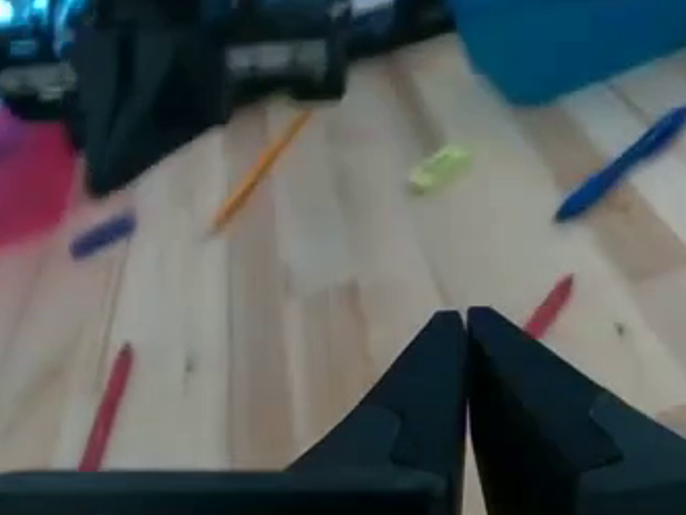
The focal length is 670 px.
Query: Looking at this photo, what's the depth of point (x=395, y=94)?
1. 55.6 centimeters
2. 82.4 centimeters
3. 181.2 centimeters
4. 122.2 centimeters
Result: 1
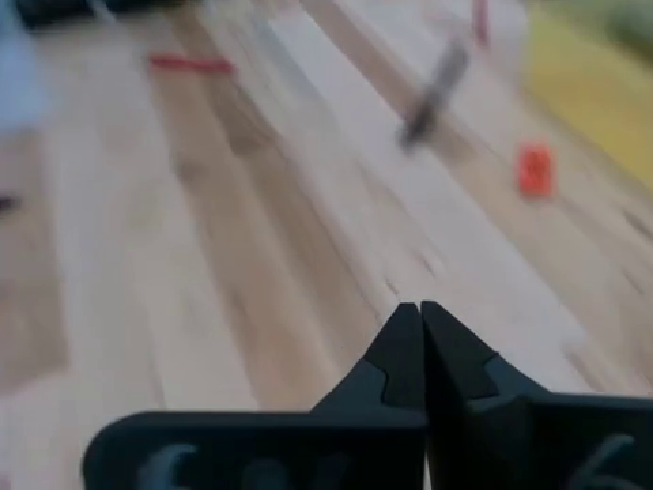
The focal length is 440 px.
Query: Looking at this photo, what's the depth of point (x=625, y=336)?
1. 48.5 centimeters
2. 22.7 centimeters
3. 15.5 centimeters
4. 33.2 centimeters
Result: 2
